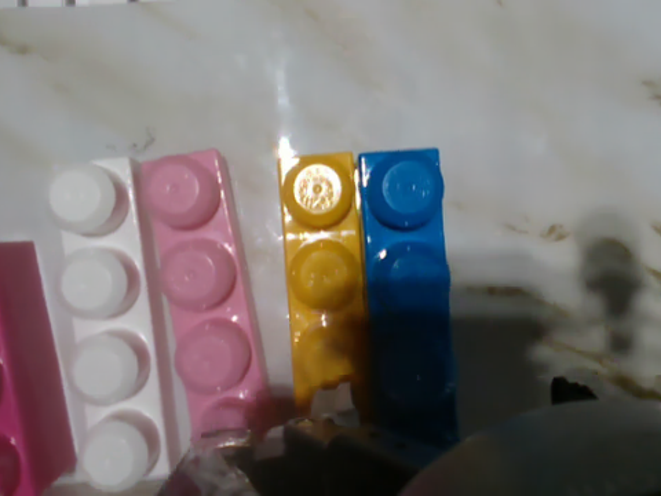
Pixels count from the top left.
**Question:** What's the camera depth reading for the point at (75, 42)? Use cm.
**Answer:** 26.8 centimeters

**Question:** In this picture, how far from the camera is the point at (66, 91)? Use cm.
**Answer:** 26.8 centimeters

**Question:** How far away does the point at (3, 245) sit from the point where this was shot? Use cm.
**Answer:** 24.3 centimeters

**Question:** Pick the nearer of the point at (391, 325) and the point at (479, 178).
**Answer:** The point at (391, 325)

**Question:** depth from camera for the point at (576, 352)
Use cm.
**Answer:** 27.4 centimeters

